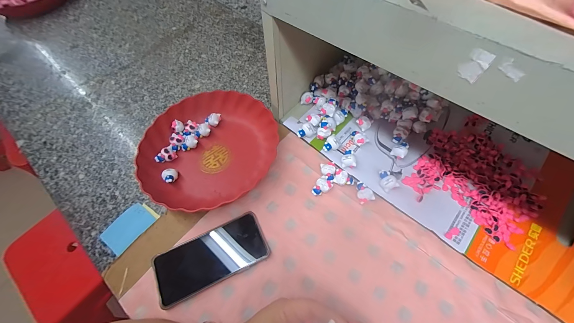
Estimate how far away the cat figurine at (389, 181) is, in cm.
40.8
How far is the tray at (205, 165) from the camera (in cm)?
45.3
